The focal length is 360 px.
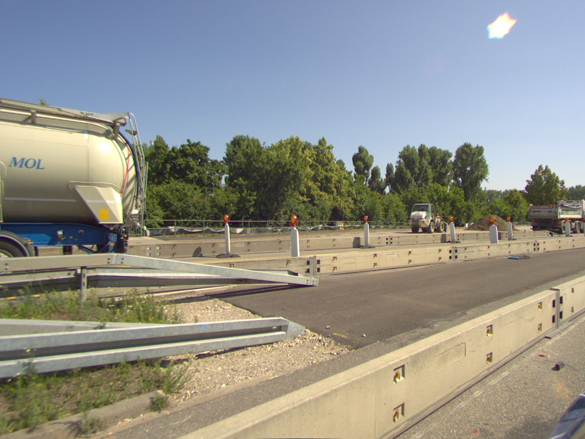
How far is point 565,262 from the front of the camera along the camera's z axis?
39.0 ft

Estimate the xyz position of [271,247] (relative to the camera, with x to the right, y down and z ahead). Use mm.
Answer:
(-890, 1132, 15461)

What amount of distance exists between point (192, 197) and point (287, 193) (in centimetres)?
878

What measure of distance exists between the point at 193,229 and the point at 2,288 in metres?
20.1

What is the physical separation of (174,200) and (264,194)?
8.18m

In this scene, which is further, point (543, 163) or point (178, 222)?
point (543, 163)

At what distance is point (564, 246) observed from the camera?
16499mm

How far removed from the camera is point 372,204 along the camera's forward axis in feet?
155

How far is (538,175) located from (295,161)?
7034cm

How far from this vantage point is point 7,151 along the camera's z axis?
739cm

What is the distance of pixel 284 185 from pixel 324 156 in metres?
12.7

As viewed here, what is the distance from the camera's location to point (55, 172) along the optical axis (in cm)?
783

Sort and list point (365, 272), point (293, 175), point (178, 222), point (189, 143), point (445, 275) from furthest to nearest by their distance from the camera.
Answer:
point (189, 143), point (293, 175), point (178, 222), point (365, 272), point (445, 275)

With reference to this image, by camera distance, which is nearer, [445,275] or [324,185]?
[445,275]

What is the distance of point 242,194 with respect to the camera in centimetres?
2882

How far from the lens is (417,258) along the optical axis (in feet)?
37.5

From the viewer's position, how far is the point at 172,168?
3508cm

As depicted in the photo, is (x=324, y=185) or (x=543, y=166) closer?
(x=324, y=185)

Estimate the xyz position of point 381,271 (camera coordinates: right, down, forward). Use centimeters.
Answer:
(252, 141, 1027)

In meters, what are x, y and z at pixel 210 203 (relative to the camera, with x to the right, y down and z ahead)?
(-6.23, -1.21, 27.89)

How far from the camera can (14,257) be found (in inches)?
184

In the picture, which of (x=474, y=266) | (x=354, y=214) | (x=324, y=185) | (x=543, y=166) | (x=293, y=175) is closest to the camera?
(x=474, y=266)

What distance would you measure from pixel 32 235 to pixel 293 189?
1052 inches
